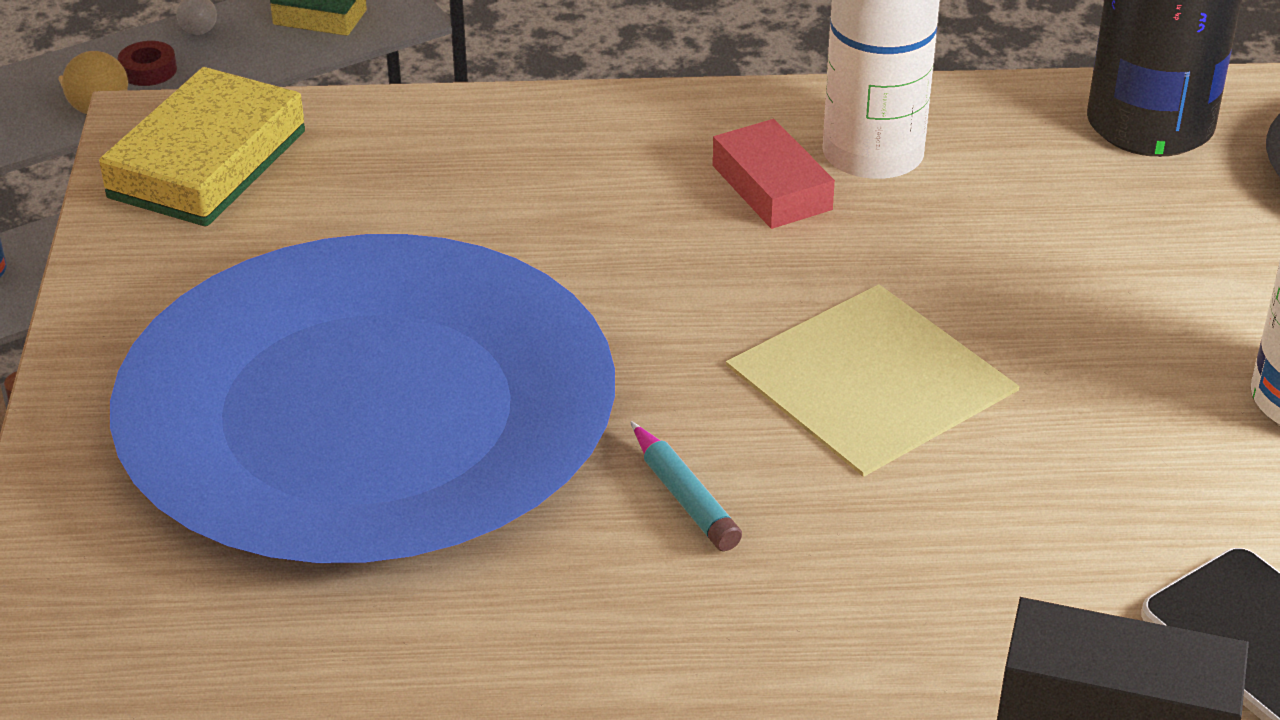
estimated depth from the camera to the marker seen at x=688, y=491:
1.055 meters
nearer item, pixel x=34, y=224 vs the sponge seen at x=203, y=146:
the sponge seen at x=203, y=146
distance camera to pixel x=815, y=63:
3.096 meters
